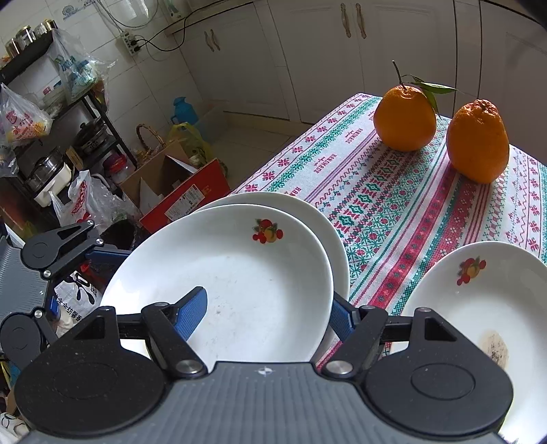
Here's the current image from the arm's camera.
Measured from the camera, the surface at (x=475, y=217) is 19.2 centimeters away.
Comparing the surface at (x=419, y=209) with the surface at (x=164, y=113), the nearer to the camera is the surface at (x=419, y=209).
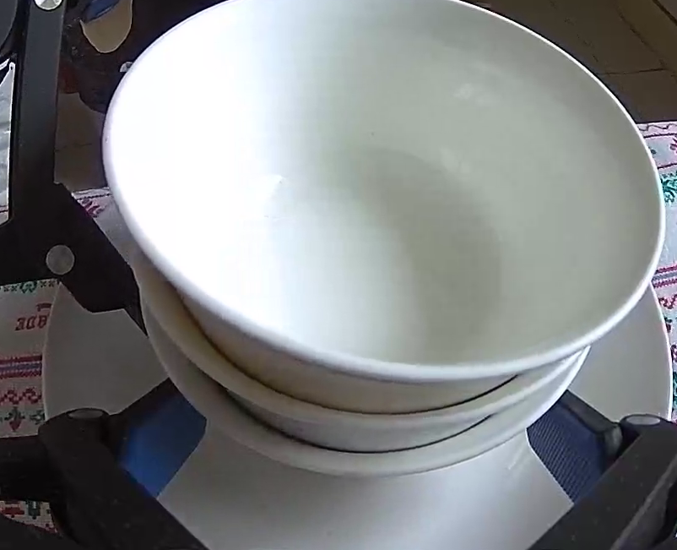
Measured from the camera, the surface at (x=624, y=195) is 11.5 centimeters away.
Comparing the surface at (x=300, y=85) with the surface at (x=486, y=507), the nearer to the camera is the surface at (x=300, y=85).
